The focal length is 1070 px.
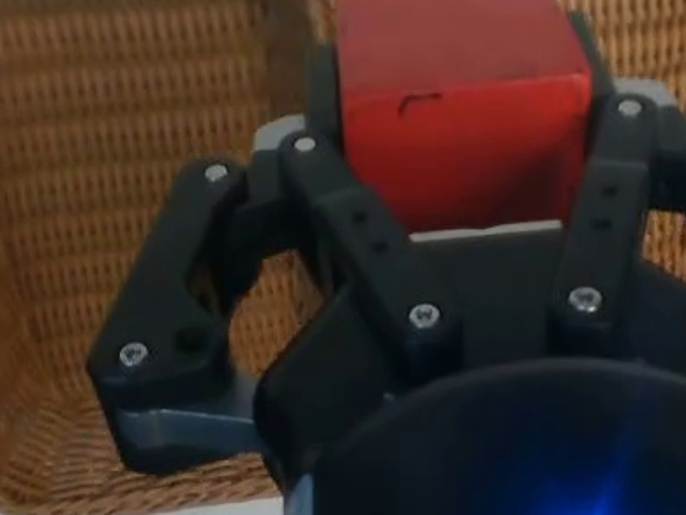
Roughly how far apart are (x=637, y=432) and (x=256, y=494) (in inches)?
17.41

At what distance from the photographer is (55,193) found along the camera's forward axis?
0.48m

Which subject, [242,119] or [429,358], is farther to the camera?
[242,119]

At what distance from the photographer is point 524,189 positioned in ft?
0.64

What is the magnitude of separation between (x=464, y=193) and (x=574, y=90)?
1.05 inches

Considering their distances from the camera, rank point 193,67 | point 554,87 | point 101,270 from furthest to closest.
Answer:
point 101,270, point 193,67, point 554,87

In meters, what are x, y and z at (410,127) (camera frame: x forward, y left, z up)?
(0.186, -0.012, 0.023)

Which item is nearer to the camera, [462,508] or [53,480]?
[462,508]

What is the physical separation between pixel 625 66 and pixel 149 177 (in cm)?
21.4

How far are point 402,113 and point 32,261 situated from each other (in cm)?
35.7

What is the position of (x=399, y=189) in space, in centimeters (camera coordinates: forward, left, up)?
(19.4, -1.0, 1.2)

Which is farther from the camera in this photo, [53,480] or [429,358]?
[53,480]

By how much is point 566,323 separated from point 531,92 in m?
0.06

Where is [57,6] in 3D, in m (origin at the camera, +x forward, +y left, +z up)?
(0.426, 0.114, 0.101)

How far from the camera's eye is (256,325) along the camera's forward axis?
1.776 feet

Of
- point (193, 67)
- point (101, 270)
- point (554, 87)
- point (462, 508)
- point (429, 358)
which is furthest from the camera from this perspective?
point (101, 270)

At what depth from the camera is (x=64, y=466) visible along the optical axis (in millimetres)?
545

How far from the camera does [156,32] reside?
43.7 cm

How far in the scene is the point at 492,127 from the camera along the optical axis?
0.614 feet

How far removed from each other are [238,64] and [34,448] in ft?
0.75

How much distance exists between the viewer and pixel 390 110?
183 millimetres

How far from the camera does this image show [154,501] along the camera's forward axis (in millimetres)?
537

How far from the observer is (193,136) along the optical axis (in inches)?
18.44
